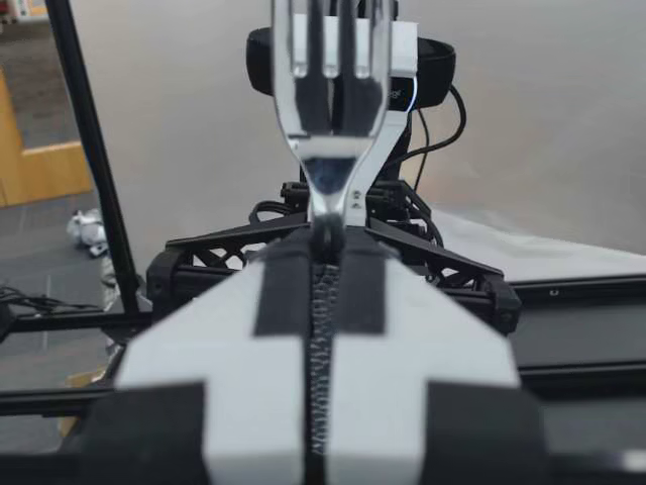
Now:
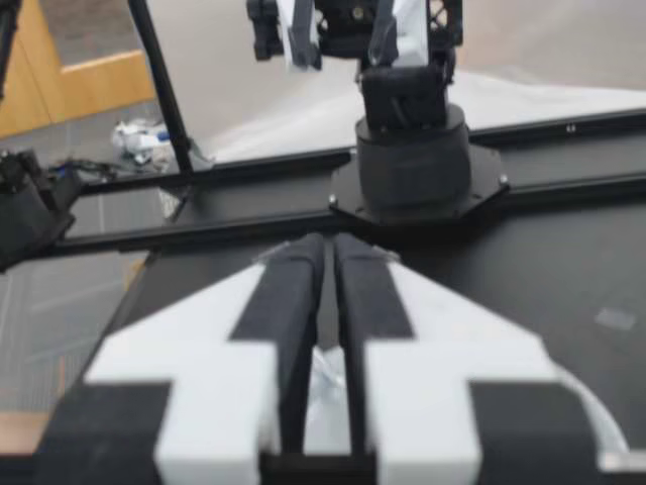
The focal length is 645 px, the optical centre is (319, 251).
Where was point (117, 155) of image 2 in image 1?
[71, 244]
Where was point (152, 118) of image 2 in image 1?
hidden
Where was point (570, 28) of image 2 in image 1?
[550, 181]
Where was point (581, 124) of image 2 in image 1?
[565, 289]
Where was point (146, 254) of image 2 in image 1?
[74, 418]
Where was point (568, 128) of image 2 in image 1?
[551, 293]
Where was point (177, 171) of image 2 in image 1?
[121, 311]
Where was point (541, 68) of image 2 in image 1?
[519, 216]
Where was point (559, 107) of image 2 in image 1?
[539, 261]
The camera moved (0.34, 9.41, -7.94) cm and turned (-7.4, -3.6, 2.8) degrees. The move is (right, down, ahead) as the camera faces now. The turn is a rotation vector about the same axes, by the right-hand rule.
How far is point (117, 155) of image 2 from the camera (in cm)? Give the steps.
Match in image 1: (71, 244)
Lens distortion: small
Without the rotation = (71, 244) rotated by (7.4, 3.6, -2.8) degrees = (113, 172)
Shift in y = 172 - 155 = 17 px
Pixels from centre = 172 - 251 = -79 px
Depth = (focal length × move down - pixels from centre × move ahead) / shift = (645 × 9.41 - (-79) × (-7.94)) / 17 = (6069.45 - 627.26) / 17 = 5442.19 / 17 = 320.1 cm
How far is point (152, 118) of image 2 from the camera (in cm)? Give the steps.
Match in image 1: hidden, so can't triangulate
Estimated depth ≈ 348.7 cm
